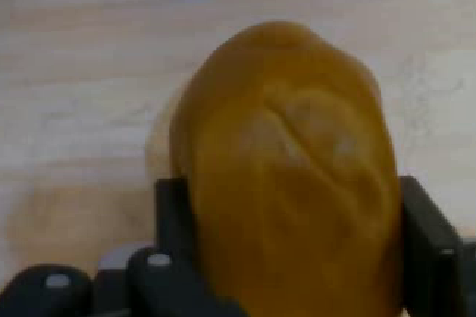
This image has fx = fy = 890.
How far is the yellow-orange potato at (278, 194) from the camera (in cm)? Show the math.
Physical size: about 3.9 cm
Opposite edges: (189, 196), (400, 193)
Size in pixels = sqrt((400 - 189)^2 + (196 - 193)^2) = 211 px
Distance from the camera = focal length * physical size / size in pixels = 890 * 3.9 / 211 = 16.5 cm
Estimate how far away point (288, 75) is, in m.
0.170
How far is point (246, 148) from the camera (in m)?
0.163
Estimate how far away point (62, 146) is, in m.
0.277
